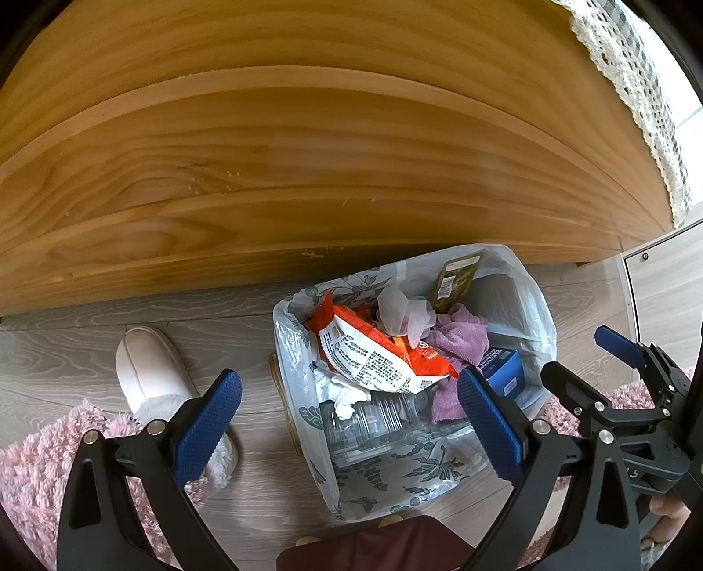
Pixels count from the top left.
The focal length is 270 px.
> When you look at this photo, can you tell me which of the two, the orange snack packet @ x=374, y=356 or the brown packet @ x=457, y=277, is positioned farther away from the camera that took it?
the brown packet
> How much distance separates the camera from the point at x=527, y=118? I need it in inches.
3.5 in
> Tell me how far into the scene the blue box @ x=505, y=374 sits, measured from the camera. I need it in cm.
25.0 cm
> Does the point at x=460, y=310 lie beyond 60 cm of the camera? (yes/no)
no
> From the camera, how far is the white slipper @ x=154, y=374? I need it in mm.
258 mm
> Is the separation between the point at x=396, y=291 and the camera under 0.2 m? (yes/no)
no
